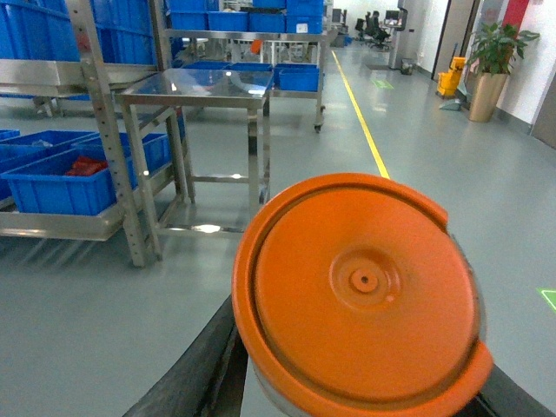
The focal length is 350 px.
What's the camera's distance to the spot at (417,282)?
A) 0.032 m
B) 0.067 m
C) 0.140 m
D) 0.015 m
B

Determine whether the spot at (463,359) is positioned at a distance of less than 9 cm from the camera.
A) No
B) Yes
B

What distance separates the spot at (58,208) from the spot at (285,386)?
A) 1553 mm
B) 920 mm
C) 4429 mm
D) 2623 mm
A

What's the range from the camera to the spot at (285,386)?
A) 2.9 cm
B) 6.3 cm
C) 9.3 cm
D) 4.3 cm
B

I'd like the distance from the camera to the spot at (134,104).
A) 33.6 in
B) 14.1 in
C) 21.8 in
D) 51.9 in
D

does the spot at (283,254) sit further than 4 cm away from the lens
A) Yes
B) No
A

